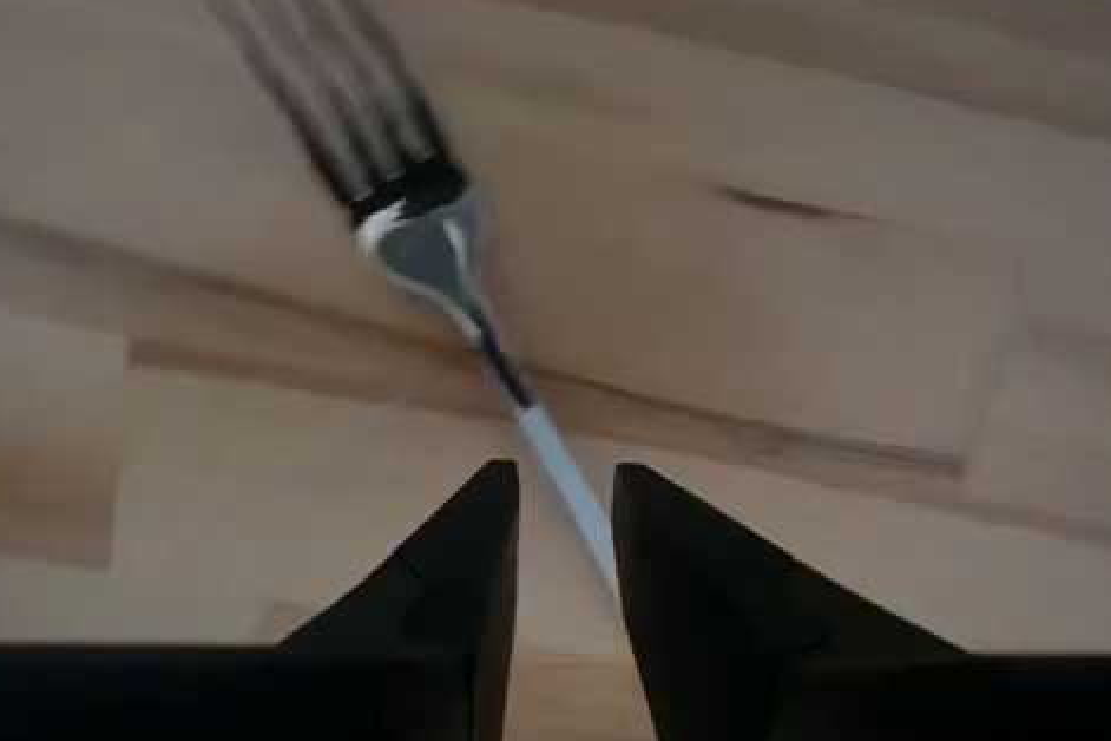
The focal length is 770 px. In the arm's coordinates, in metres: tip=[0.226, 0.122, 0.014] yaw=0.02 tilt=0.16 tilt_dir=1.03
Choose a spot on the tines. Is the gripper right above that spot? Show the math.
Tines: at (338, 88)
Spot straight below the gripper: (546, 435)
Gap right in the picture ≈ -0.035 m
Gap up in the picture ≈ 0.060 m
Picture right, in the arm's axes = (cos(yaw), sin(yaw)) = (cos(0.02), sin(0.02)) = (1.000, 0.020)
Picture up, in the arm's axes = (-sin(yaw), cos(yaw)) = (-0.020, 1.000)
Move = gap right × picture right + gap up × picture up = -0.035 × (1.000, 0.020) + 0.060 × (-0.020, 1.000) = (-0.036, 0.059) m
Goal = tip + move = (0.226, 0.122) + (-0.036, 0.059) = (0.190, 0.181) m
Distance to move = √((-0.036)² + 0.059²) = 0.069 m
Lined up (within 0.02 m)? 0.069 ≥ 0.02, so no
